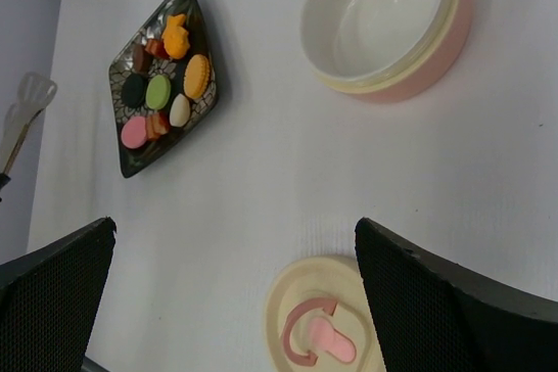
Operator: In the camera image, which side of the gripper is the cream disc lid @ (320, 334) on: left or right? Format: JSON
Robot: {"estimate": "right"}
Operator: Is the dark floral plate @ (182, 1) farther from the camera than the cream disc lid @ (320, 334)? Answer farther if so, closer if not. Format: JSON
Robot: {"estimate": "farther"}
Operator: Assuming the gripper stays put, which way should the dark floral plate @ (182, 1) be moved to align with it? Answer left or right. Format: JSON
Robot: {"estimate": "right"}
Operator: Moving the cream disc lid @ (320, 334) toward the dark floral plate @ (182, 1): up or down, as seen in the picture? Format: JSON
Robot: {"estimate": "up"}
